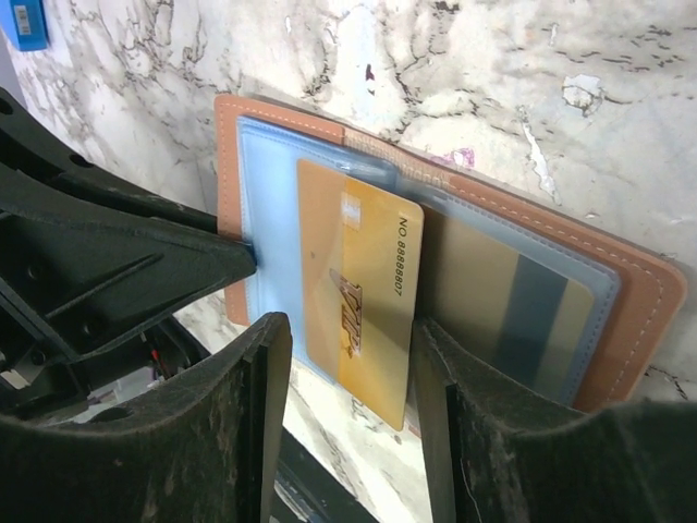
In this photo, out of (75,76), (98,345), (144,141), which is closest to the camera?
(98,345)

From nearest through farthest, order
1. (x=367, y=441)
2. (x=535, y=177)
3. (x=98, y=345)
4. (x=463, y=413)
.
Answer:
(x=463, y=413) < (x=535, y=177) < (x=98, y=345) < (x=367, y=441)

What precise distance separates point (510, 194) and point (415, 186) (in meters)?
0.03

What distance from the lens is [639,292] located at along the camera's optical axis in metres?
0.10

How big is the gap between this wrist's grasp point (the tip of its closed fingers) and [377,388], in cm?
3.2

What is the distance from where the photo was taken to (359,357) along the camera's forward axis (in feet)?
0.55

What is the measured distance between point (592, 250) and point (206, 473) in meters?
0.09

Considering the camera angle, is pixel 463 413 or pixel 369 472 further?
pixel 369 472

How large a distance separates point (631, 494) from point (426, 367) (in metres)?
0.09

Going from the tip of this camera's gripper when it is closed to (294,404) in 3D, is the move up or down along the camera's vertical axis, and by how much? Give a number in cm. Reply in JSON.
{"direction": "down", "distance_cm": 5.9}

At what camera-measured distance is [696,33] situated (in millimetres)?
77

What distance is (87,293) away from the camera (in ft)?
0.60

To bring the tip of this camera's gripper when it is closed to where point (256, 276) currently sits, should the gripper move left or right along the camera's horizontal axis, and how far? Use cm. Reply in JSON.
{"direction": "left", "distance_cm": 3.8}

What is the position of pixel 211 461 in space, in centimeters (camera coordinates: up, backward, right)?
(-3.4, -8.2, -2.4)

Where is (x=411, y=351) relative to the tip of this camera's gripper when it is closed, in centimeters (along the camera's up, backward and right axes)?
(-0.8, 0.1, 1.9)

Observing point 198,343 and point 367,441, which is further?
point 198,343

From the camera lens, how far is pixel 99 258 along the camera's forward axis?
18.4cm

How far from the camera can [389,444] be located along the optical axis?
0.658 ft

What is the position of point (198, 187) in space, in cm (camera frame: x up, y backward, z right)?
(3.9, -25.3, -7.9)

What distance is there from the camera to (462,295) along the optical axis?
129mm

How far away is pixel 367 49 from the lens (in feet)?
0.44

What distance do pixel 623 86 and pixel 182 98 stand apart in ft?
0.65

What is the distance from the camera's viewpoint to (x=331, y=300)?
167mm

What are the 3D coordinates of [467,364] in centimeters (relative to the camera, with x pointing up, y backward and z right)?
(-2.2, -9.8, 2.5)

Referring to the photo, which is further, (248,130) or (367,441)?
(367,441)

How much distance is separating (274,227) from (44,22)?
304 mm
